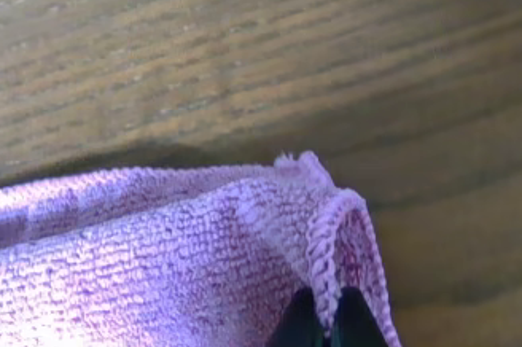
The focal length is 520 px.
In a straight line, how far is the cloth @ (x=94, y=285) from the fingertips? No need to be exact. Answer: Roughly 6 centimetres.
